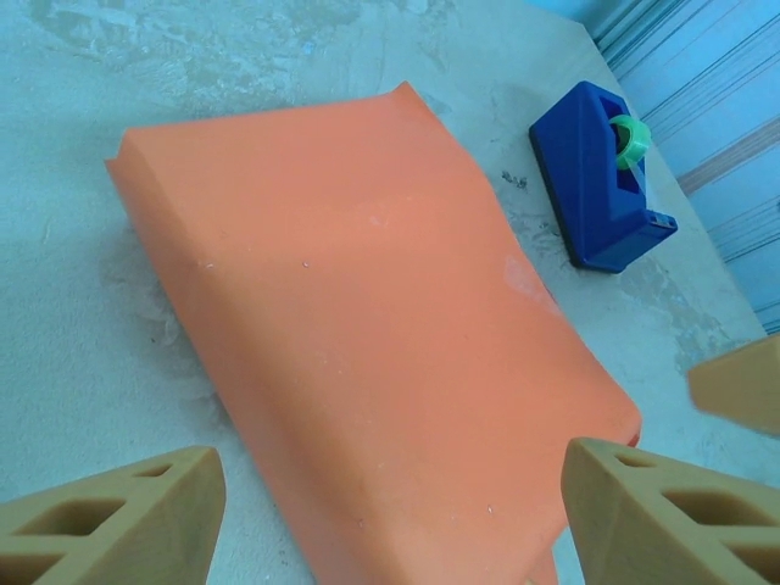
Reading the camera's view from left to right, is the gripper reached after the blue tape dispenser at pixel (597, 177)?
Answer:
No.
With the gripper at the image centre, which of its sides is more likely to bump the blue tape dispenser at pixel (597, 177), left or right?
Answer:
Right.
